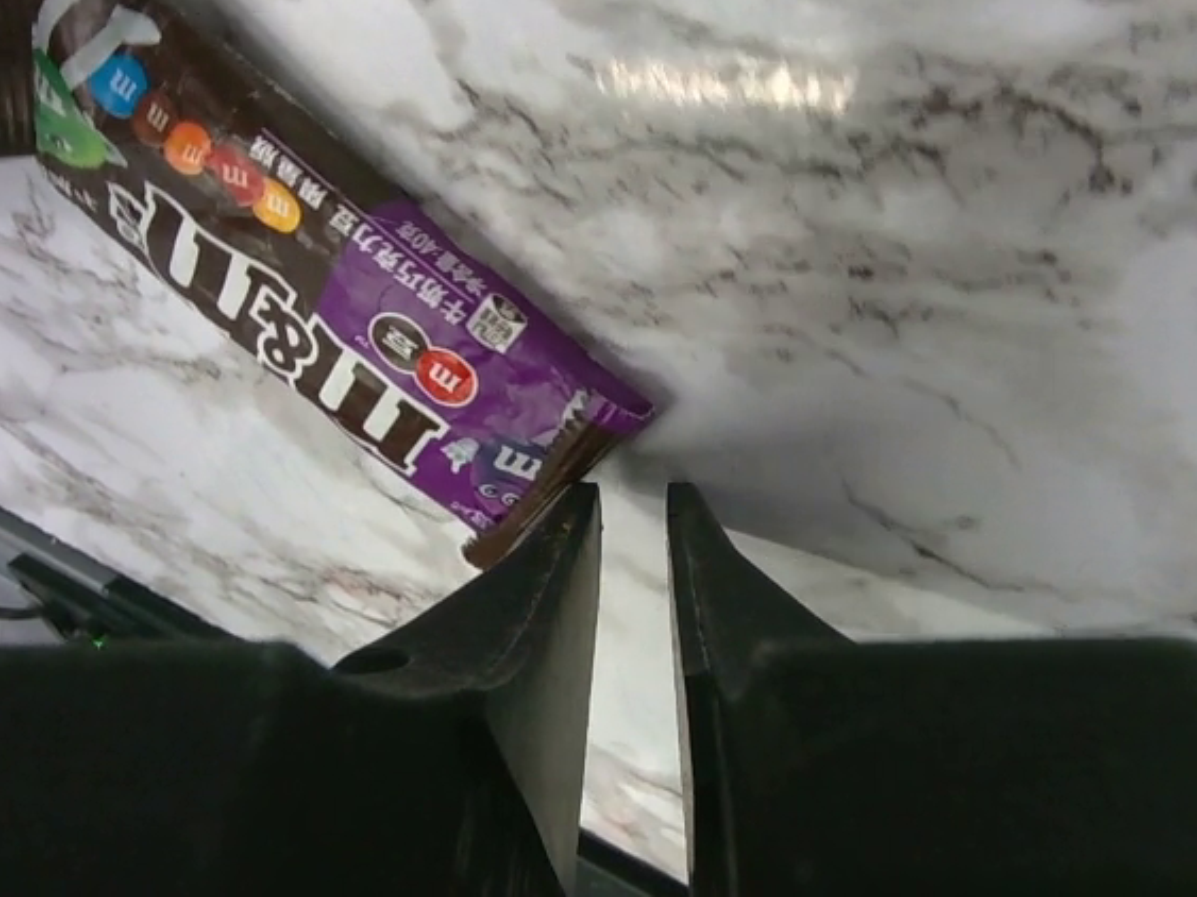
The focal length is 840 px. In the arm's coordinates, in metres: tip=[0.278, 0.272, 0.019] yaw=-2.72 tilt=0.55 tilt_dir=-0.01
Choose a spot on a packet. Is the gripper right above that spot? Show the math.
Packet: pixel (181, 151)
Going straight down, the gripper lands at: (649, 481)
Offset right in the image ≈ -0.071 m
Offset up in the image ≈ 0.058 m
Image right, in the arm's axes = (cos(yaw), sin(yaw)) = (cos(-2.72), sin(-2.72)) = (-0.912, -0.409)
Image up, in the arm's axes = (-sin(yaw), cos(yaw)) = (0.409, -0.912)
Move = offset right × image right + offset up × image up = -0.071 × (-0.912, -0.409) + 0.058 × (0.409, -0.912) = (0.088, -0.024) m
Target = tip + move = (0.278, 0.272) + (0.088, -0.024) = (0.366, 0.248) m
Distance to move = √(0.088² + (-0.024)²) = 0.091 m
Lined up (within 0.02 m)? 0.091 ≥ 0.02, so no
